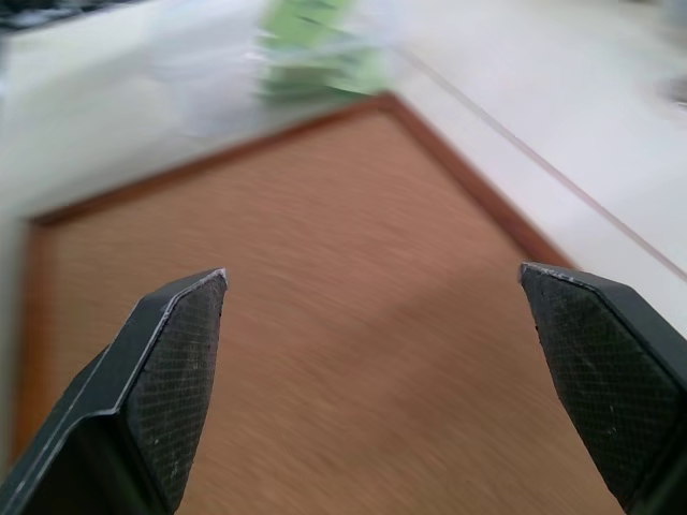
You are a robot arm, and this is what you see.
depth at point (457, 455) ... 17.3 cm.
depth reading for point (513, 224) ... 24.7 cm.
depth of point (297, 307) ... 22.9 cm.
point (232, 162)/point (207, 328) closer to camera ... Point (207, 328).
shallower of point (491, 437) and point (317, 209) ... Point (491, 437).
est. distance point (513, 224) to point (297, 307) ... 13.4 cm.
